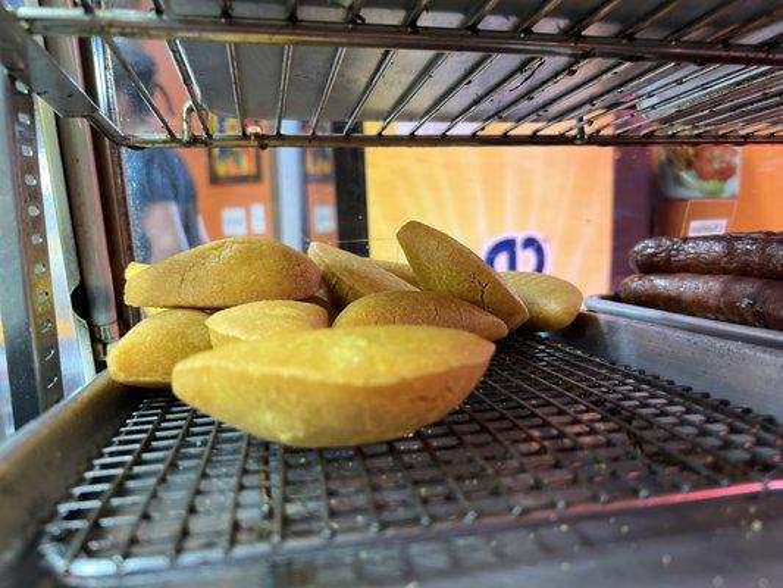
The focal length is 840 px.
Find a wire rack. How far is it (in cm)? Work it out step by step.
Pixel: (417, 478)
Edges: (47, 525), (776, 425)
Span in the image = √((776 − 47)² + (525 − 425)²) = 736 px
True span ≈ 28.0 cm
Distance from the camera = focal length × true span ÷ span in the image = 840 × 28.0 ÷ 736 = 32.0 cm
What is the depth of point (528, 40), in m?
0.357
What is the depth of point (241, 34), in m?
0.341
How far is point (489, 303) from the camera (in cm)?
42.6
